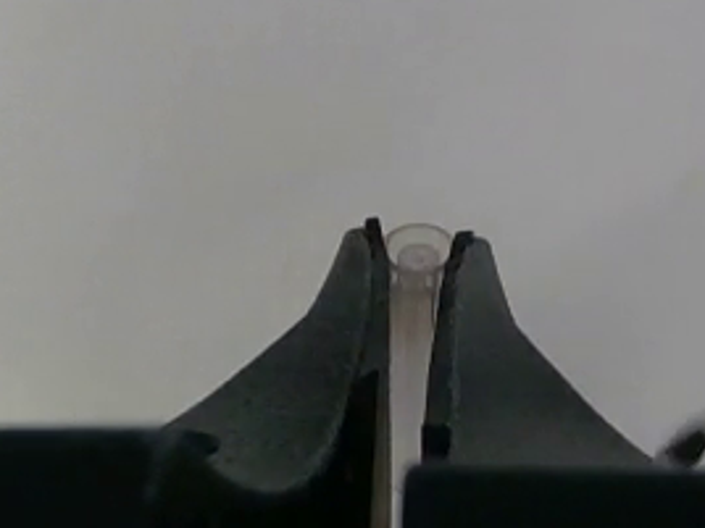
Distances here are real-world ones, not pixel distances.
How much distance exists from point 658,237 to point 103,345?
269mm

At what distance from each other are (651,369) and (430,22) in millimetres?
204

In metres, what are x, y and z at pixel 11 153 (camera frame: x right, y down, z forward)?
(-0.145, -0.049, 0.460)

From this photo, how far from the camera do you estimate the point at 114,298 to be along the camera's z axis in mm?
457

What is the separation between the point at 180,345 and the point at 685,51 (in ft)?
0.999

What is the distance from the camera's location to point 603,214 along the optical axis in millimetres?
509

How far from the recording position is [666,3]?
542 millimetres

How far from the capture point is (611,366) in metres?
0.495

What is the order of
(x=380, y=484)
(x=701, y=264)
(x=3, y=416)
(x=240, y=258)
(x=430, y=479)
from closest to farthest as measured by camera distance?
(x=430, y=479)
(x=380, y=484)
(x=3, y=416)
(x=240, y=258)
(x=701, y=264)

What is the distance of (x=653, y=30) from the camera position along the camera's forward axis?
53.7 cm

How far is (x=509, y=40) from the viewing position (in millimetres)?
518

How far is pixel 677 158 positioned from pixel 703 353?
3.99 inches

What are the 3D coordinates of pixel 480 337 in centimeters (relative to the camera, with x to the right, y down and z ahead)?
(1.3, 0.7, 10.3)

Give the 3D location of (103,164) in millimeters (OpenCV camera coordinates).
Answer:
(-108, -45, 466)

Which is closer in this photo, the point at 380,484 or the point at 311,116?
the point at 380,484

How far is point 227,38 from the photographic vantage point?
0.488 meters

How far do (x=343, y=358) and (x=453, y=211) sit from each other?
40.1cm

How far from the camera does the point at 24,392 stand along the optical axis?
444 mm

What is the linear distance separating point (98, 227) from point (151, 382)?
0.231 feet

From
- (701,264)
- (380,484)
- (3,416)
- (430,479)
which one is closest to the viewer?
(430,479)

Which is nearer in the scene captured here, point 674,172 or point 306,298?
point 306,298

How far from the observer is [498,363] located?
97 millimetres

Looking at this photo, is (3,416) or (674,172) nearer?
(3,416)
